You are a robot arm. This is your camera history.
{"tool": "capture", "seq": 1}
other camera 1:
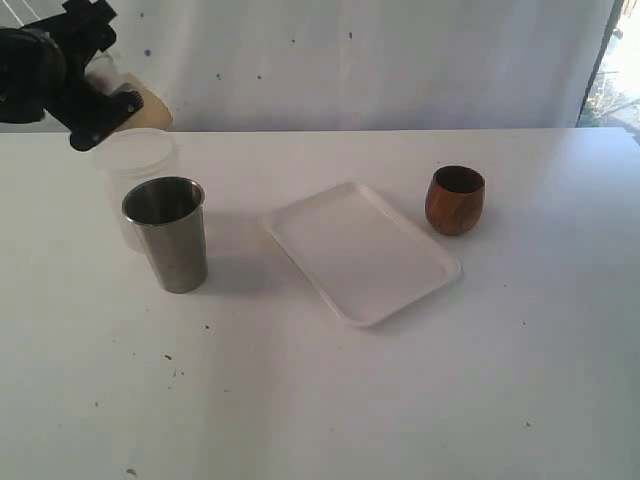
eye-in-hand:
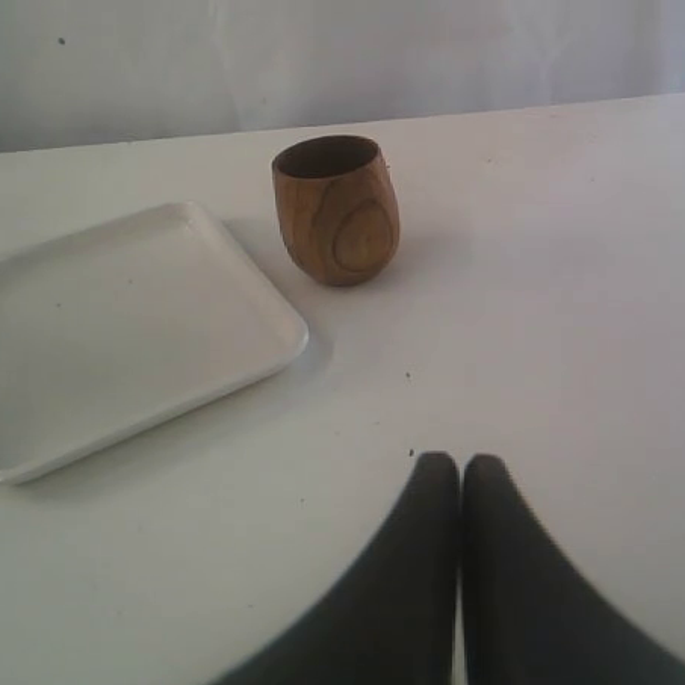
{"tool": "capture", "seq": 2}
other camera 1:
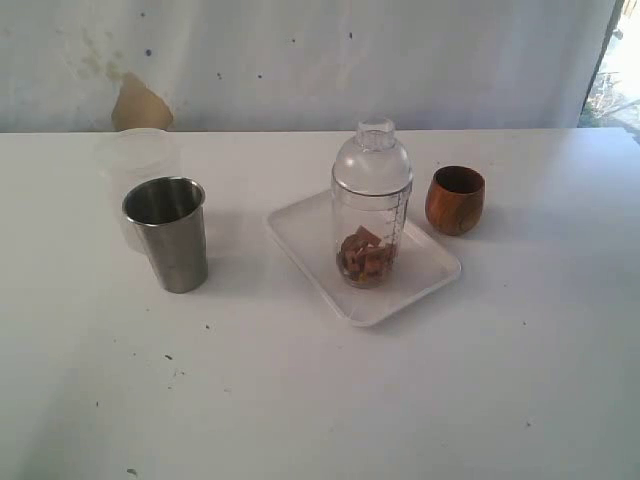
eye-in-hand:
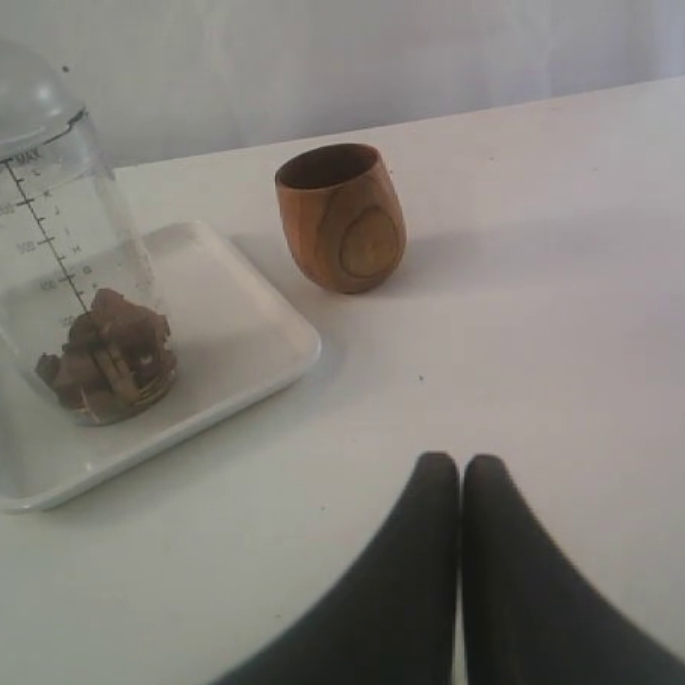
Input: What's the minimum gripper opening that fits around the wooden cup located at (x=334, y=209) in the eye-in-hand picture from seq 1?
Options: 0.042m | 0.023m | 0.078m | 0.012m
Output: 0.078m
